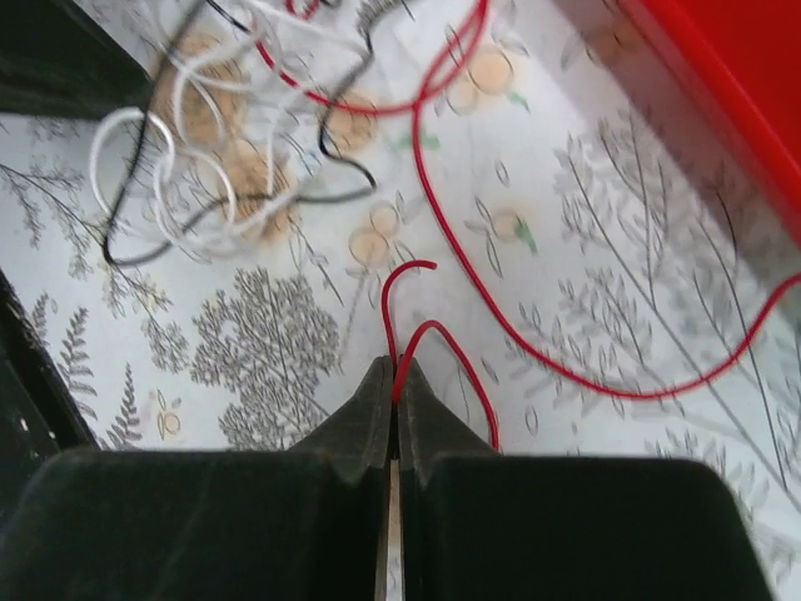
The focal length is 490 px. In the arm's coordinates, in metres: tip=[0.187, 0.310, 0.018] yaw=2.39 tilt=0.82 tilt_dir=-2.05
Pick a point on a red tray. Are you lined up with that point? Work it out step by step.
Red tray: pixel (732, 50)
Going straight down, the gripper lands at: (400, 366)
Offset right in the picture ~ 0.075 m
Offset up in the picture ~ 0.072 m
Picture right, in the arm's axes = (cos(yaw), sin(yaw)) = (cos(2.39), sin(2.39)) = (-0.731, 0.683)
Picture up, in the arm's axes = (-sin(yaw), cos(yaw)) = (-0.683, -0.731)
Move = offset right * picture right + offset up * picture up = 0.075 * (-0.731, 0.683) + 0.072 * (-0.683, -0.731) = (-0.104, -0.001) m
Target = tip + move = (0.187, 0.310) + (-0.104, -0.001) = (0.083, 0.309) m
Distance to move = sqrt((-0.104)**2 + (-0.001)**2) = 0.104 m
Lined up (within 0.02 m)? 0.104 >= 0.02, so no
